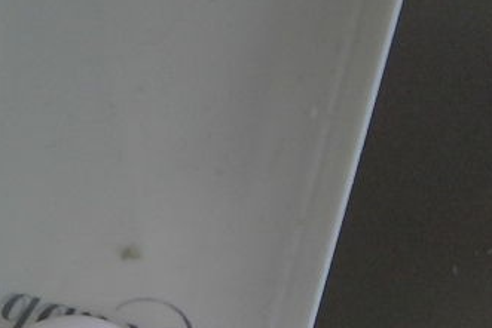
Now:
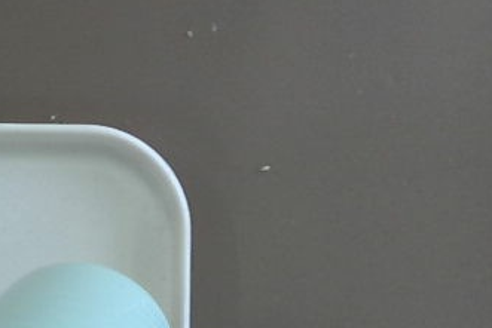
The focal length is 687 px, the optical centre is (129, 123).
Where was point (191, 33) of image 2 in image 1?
out of view
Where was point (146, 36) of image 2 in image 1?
out of view
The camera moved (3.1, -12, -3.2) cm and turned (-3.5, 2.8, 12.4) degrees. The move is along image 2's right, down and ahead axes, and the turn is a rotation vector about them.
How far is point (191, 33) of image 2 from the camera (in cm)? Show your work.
In image 1: out of view, so can't triangulate
Depth by eye ≈ 23.8 cm
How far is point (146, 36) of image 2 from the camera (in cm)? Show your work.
In image 1: out of view, so can't triangulate
Depth by eye ≈ 24.0 cm
